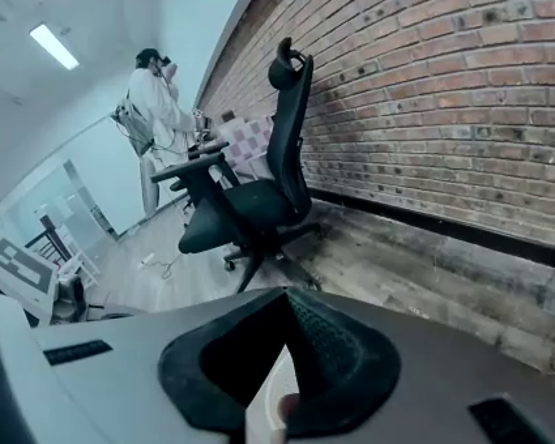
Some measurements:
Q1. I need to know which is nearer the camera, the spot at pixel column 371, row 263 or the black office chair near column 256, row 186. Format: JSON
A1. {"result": "spot at pixel column 371, row 263"}

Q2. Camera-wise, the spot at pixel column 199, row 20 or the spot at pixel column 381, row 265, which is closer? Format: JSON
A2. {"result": "spot at pixel column 381, row 265"}

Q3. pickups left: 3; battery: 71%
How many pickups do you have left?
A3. I have 3 pickups left.

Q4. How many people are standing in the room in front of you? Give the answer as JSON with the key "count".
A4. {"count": 1}

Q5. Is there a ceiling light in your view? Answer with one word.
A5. Yes

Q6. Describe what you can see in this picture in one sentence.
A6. Beyond my black gripper is a tilted view of a room with an office chair, a brick wall, and a person in a light top and dark cap standing in the background.

